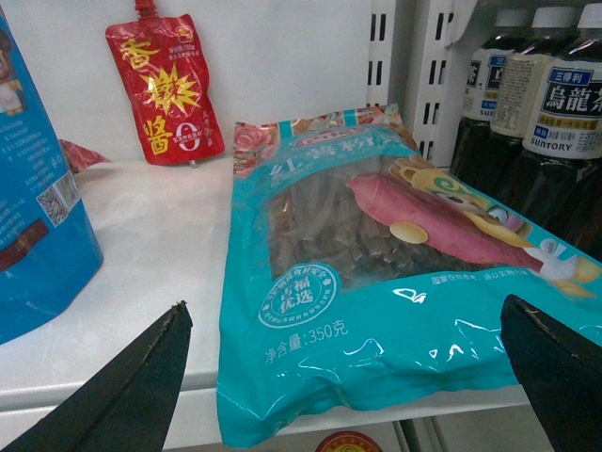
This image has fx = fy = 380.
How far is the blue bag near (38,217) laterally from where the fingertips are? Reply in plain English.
For the blue bag near (38,217): 0.160 m to the left.

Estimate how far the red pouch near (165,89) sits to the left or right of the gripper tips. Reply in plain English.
0.165 m to the left, more or less.

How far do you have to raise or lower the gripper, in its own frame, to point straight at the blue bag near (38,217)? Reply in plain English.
In the tool frame, the vertical correction needed to align with the blue bag near (38,217) is 0.027 m down.

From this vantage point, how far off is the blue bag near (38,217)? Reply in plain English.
About 0.209 m.

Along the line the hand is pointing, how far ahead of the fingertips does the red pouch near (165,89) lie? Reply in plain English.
Looks like 0.360 m.

